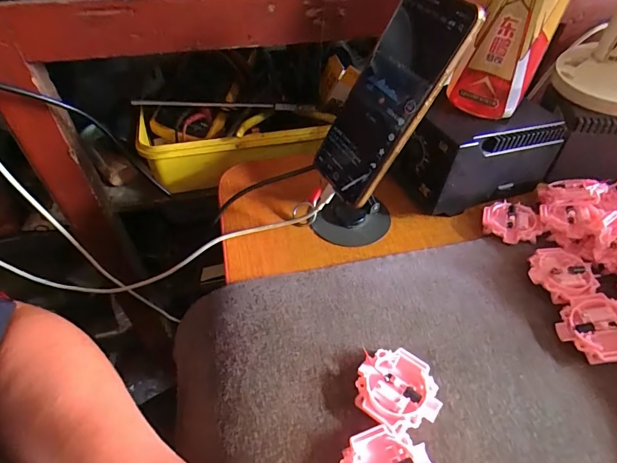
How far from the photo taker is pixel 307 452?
247 mm

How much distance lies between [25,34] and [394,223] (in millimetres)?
370

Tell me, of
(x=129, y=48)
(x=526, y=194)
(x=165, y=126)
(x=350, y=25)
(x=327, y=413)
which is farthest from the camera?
(x=165, y=126)

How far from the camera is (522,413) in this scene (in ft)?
0.874

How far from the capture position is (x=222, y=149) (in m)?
0.476

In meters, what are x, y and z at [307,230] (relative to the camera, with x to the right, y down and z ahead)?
(-0.001, -0.001, 0.388)

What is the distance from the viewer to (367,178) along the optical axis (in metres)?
0.323

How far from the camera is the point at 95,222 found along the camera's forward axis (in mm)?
479

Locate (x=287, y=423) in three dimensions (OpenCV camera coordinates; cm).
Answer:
(-1.4, 12.7, 25.7)

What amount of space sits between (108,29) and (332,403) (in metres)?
0.355

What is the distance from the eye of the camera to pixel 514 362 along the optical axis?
0.292 m

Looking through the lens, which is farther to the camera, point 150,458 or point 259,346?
point 259,346

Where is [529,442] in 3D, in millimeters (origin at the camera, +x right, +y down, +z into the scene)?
(144, 138, 254)

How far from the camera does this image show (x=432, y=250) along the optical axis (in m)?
0.366

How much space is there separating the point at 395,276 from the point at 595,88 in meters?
0.301

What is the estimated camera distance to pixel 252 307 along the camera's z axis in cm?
31.6

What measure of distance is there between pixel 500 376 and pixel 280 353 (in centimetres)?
16.2

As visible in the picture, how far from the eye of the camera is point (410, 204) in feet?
1.408

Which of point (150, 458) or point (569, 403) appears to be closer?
point (150, 458)

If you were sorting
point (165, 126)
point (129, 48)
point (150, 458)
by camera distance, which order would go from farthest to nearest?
point (165, 126), point (129, 48), point (150, 458)

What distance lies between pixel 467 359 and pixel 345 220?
169mm

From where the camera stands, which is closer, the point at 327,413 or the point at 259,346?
the point at 327,413

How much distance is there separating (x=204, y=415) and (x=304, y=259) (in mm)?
152
